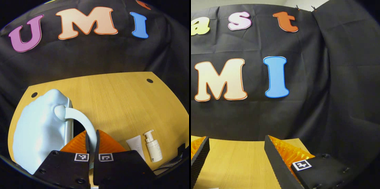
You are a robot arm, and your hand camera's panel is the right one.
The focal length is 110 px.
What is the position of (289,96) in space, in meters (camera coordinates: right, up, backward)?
(0.031, -0.014, -0.799)

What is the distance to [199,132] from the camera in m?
0.620

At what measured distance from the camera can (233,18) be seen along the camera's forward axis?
68.1 cm

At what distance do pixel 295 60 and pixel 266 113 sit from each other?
48.6 cm

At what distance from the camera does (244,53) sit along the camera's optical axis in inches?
28.26

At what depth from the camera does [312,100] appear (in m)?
0.853

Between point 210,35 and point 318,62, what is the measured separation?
0.918m

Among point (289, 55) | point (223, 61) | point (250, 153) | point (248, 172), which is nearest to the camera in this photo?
point (248, 172)

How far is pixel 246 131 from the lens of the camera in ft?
2.396

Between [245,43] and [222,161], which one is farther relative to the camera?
[245,43]

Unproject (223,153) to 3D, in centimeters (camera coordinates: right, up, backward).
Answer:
(-32.9, -42.1, -50.8)

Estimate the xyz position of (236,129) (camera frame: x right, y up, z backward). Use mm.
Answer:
(-334, -292, -710)

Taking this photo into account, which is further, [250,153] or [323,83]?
[323,83]

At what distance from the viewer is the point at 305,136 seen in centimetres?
86.6

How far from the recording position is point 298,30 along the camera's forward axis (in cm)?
82.2

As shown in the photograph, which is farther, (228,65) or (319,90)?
(319,90)

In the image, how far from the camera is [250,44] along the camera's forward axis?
0.730 metres

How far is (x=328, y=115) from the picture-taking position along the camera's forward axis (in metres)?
0.905

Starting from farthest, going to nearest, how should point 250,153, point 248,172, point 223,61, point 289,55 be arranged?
1. point 289,55
2. point 223,61
3. point 250,153
4. point 248,172

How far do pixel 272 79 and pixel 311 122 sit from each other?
49.6 cm

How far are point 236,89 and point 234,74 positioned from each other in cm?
12.0

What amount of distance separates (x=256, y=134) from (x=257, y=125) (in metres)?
0.080

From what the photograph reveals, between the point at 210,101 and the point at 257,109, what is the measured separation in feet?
1.138
